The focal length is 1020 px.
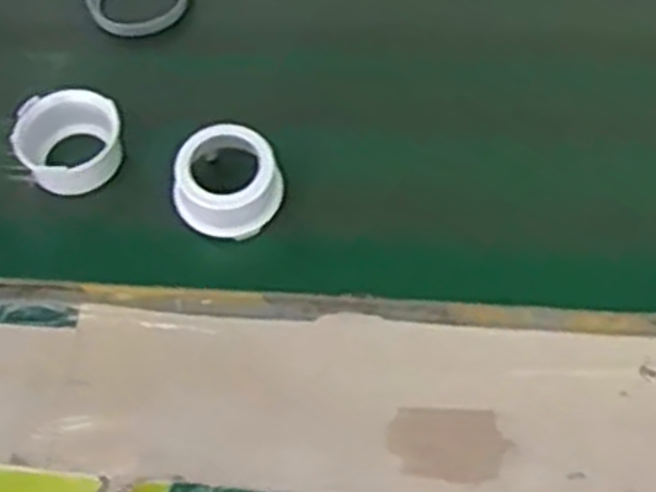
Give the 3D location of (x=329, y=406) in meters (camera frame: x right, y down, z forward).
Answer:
(0.000, 0.069, 0.445)

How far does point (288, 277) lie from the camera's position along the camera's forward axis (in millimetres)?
512

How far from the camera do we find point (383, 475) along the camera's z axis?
0.428 meters

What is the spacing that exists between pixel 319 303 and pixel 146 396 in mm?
91

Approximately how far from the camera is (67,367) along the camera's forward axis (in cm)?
45.9

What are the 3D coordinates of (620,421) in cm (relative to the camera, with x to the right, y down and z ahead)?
(12.1, 7.2, 43.5)

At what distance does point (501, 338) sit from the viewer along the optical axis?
1.512 feet

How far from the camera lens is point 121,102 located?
0.535 meters

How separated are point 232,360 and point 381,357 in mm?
67

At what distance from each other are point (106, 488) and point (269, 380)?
0.082 metres

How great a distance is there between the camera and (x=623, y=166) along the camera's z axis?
533mm

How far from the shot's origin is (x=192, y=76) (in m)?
0.555

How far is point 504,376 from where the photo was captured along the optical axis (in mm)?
448

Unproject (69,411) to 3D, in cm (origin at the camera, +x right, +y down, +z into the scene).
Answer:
(-11.4, 7.2, 44.8)

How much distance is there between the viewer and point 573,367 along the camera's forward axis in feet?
1.476

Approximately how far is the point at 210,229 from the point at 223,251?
0.66 inches

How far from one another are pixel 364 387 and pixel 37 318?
0.513ft
